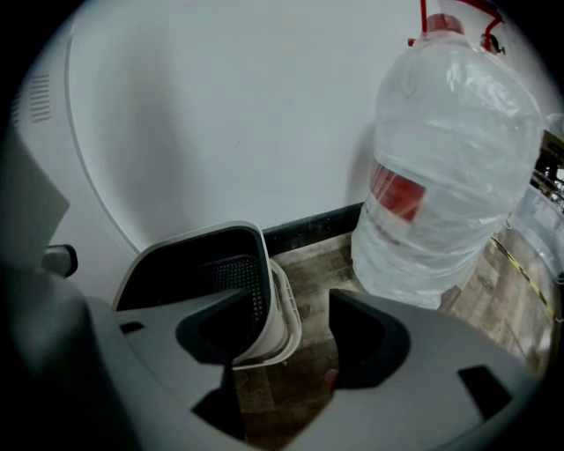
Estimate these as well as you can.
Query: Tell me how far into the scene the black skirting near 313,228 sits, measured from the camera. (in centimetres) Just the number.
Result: 35.5
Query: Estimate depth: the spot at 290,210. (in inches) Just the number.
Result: 12.5
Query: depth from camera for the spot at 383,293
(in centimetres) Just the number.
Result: 20.9
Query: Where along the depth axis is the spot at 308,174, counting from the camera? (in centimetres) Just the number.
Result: 27.8
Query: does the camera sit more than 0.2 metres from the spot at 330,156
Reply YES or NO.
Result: YES.
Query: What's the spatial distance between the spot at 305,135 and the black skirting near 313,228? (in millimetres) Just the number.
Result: 228
